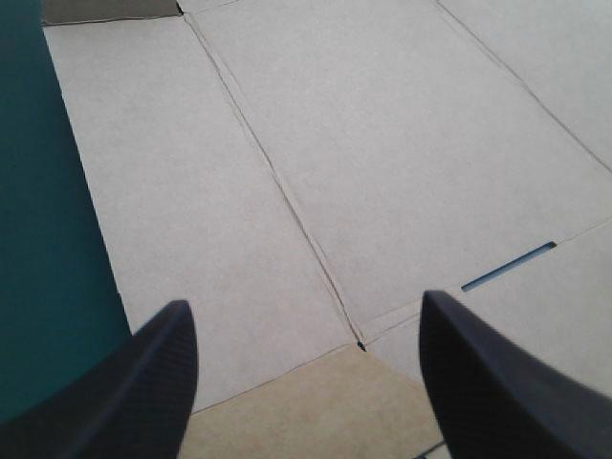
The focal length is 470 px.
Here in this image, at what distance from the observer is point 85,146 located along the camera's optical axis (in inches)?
12.07

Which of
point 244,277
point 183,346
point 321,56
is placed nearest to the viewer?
point 183,346

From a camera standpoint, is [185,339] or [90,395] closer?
[90,395]

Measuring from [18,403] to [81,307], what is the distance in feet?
0.17

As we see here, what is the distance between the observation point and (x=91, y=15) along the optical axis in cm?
38.1

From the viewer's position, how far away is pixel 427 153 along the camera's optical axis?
29.5 cm

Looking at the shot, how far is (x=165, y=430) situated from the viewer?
9.6cm

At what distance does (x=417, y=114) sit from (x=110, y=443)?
28.3 centimetres

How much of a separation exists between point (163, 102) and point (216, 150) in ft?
0.20

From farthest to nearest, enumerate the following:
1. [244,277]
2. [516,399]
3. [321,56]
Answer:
[321,56] → [244,277] → [516,399]

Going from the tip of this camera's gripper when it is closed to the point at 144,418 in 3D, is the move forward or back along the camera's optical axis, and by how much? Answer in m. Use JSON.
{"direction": "back", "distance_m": 0.035}

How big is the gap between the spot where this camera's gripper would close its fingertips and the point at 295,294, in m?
0.13

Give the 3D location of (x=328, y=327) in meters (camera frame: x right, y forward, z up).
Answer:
(0.013, 0.239, -0.061)

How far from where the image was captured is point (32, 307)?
250 millimetres

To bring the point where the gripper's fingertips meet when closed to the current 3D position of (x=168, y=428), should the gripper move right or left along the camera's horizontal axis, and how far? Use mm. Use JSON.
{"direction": "left", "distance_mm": 29}

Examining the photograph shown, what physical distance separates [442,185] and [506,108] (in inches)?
3.10

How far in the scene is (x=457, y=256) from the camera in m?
0.26

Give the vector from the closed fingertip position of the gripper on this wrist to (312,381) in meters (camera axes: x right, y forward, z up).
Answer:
(0.003, 0.104, -0.051)

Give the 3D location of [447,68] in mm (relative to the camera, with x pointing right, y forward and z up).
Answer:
(103, 337, 98)

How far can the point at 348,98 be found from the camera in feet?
1.07

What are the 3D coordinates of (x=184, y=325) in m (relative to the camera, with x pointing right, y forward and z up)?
(-0.027, 0.107, -0.027)

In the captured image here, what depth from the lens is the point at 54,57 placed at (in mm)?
355

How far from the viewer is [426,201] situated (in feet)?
0.91

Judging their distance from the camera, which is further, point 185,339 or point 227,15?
point 227,15

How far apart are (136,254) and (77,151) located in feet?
0.30

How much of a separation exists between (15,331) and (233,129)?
167 millimetres
